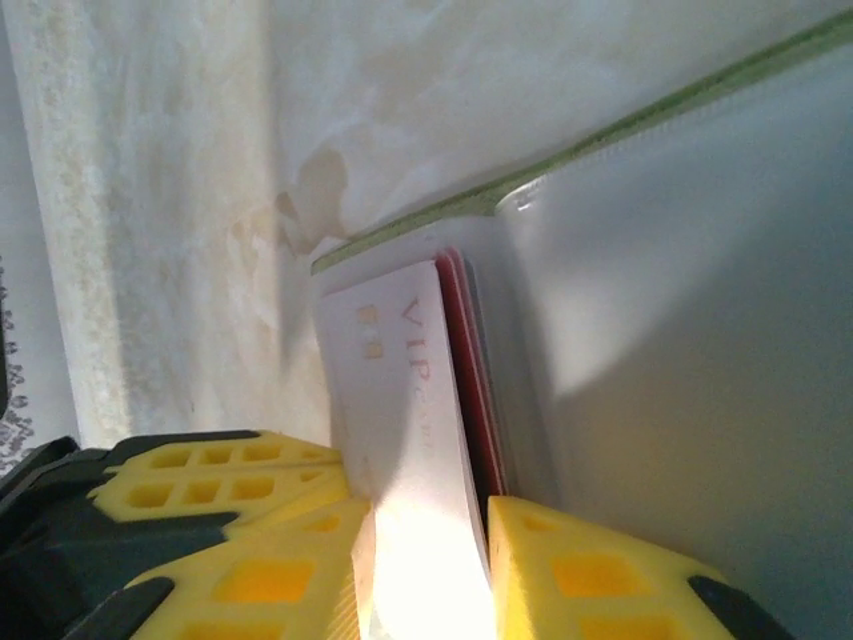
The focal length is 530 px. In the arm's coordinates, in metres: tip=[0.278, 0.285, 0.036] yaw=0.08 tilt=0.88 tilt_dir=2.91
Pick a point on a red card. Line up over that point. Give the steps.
Red card: at (469, 360)
Where the gripper would land: (457, 510)
Gap right in the image ≈ 0.000 m
Gap up in the image ≈ 0.028 m
Image right, in the arm's axes = (cos(yaw), sin(yaw)) = (cos(0.08), sin(0.08)) = (0.997, 0.080)
Image up, in the arm's axes = (-sin(yaw), cos(yaw)) = (-0.080, 0.997)
Move = gap right · image right + gap up · image up = 0.000 · (0.997, 0.080) + 0.028 · (-0.080, 0.997) = (-0.002, 0.028) m
Target = tip + move = (0.278, 0.285) + (-0.002, 0.028) = (0.276, 0.313) m
Distance to move = √((-0.002)² + 0.028²) = 0.028 m
Lined up before moving (within 0.02 m)? 0.028 ≥ 0.02, so no
